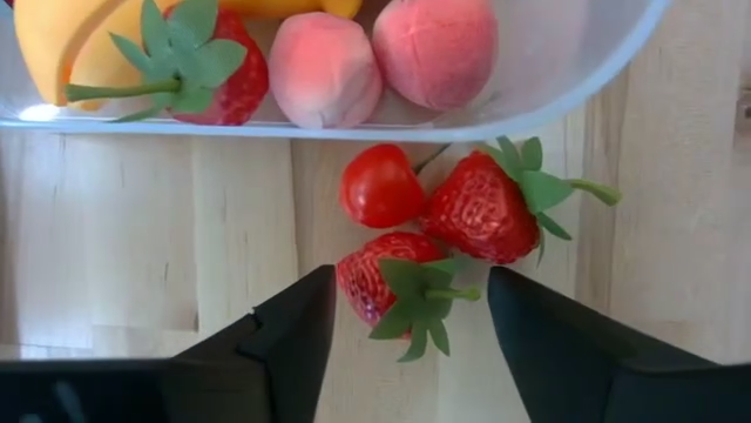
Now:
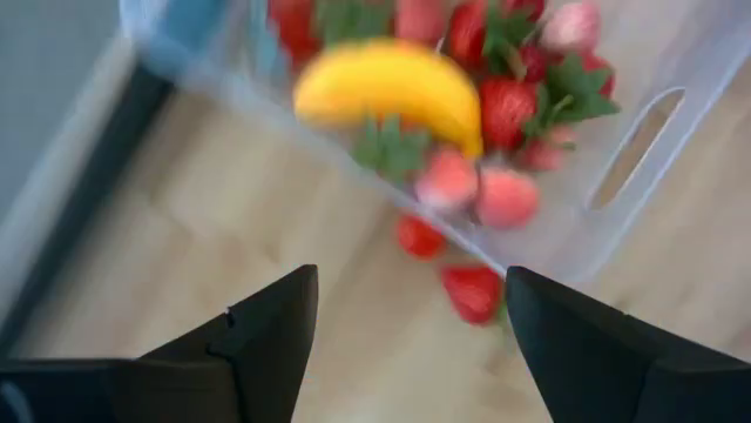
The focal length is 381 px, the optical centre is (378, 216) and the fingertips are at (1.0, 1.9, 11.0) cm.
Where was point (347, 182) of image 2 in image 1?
[215, 141]
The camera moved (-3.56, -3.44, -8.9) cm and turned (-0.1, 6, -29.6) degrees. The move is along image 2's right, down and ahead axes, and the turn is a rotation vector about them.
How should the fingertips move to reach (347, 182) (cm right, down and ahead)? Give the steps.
Match in image 1: (215, 141)
Lens distortion: small
With the camera's turn undone = (215, 141) rotated by (0.1, -6, 29.6) degrees = (230, 53)
Disparity in y = 53 - 182 = -129 px
Pixels from centre = 53 - 216 = -163 px
Depth = (focal length * move down - pixels from centre * move ahead) / disparity = (381 * (-3.44) - (-163) * (-8.9)) / (-129) = (-1310.64 - 1450.7) / (-129) = -2761.34 / (-129) = 21.4 cm
Right of the camera = (x - centre x) * depth / focal length = (347 - 378) * 21.4 / 381 = -1.7 cm
Down from the camera = (y - centre y) * depth / focal length = (182 - 216) * 21.4 / 381 = -1.9 cm
From the fingertips = (right, down, depth) - fingertips = (-1.7, -1.9, 21.4) - (1.0, 1.9, 11.0) = (-2.7, -3.8, 10.4) cm
Between the fingers? no
